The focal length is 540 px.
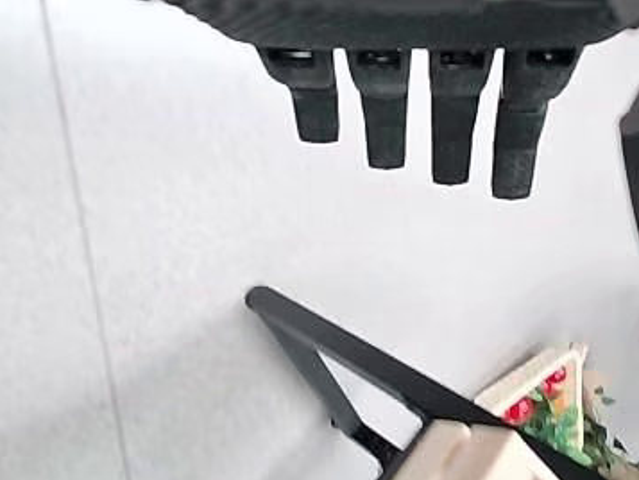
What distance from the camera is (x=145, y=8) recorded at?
513 millimetres

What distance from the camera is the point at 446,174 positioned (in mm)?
157

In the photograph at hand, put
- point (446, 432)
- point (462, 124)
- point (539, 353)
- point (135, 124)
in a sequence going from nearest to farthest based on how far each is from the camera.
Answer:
point (462, 124) → point (446, 432) → point (135, 124) → point (539, 353)

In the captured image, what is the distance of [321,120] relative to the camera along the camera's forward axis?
0.154 m

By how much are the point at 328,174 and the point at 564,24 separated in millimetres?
638

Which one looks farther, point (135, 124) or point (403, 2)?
point (135, 124)

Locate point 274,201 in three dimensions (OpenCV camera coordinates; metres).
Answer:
(-0.050, -0.048, 0.658)

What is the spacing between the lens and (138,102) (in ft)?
1.750

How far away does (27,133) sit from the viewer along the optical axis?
0.491 meters

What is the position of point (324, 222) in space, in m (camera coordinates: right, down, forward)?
(0.010, -0.025, 0.715)

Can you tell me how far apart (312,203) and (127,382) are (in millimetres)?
281

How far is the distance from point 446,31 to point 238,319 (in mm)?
617

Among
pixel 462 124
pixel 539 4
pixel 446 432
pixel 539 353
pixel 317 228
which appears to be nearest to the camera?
pixel 539 4

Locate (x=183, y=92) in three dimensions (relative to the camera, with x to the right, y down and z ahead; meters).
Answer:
(-0.130, -0.147, 0.556)

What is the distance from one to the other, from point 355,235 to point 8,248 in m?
0.395

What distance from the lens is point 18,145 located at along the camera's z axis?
490 millimetres

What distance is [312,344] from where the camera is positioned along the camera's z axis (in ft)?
1.885

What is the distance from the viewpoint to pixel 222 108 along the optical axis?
1.923 ft

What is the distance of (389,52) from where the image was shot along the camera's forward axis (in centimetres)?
10.9

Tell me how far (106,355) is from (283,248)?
0.218 meters

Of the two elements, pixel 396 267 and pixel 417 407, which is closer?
pixel 417 407

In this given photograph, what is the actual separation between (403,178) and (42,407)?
501 millimetres
